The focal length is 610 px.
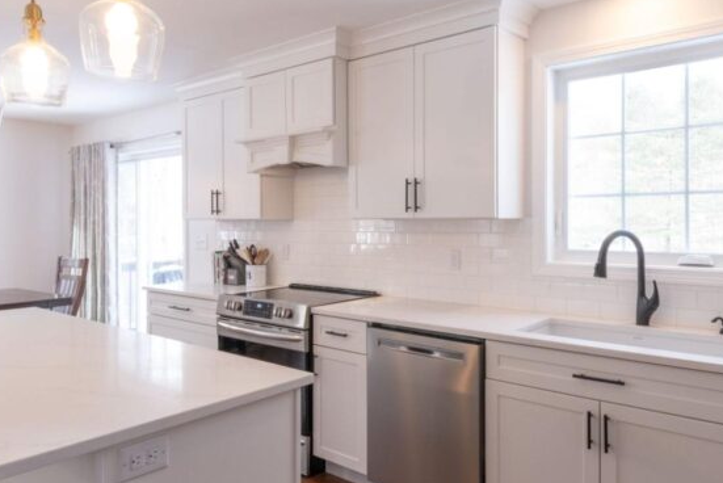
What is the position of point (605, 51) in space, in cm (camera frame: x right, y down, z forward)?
(116, -91, 288)

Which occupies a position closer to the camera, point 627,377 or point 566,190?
point 627,377

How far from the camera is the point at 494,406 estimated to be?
8.58 ft

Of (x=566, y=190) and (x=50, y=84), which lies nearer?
(x=50, y=84)

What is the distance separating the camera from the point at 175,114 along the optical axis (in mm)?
5226

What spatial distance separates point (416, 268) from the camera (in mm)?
3564

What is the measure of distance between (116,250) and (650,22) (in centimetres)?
501

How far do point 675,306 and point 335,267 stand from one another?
198cm

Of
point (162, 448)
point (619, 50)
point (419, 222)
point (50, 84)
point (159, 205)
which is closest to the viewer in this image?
point (162, 448)

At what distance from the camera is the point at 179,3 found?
9.53 feet

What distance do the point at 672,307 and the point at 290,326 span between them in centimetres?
184

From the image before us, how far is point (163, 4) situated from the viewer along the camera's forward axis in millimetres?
2908

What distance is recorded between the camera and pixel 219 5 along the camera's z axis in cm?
296

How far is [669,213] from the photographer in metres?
2.84

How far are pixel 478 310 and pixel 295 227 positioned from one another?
1558 mm

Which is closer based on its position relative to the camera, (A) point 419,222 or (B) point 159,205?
(A) point 419,222

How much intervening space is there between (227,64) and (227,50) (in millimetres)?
320

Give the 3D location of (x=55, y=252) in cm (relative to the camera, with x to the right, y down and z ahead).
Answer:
(-336, 11, 652)

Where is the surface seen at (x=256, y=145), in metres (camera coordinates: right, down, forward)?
(-0.70, -0.64, 3.92)

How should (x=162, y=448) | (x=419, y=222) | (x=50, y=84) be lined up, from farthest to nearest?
(x=419, y=222) → (x=50, y=84) → (x=162, y=448)

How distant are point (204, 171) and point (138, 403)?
306cm

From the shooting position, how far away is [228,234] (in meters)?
4.74

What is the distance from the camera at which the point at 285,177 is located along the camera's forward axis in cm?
416
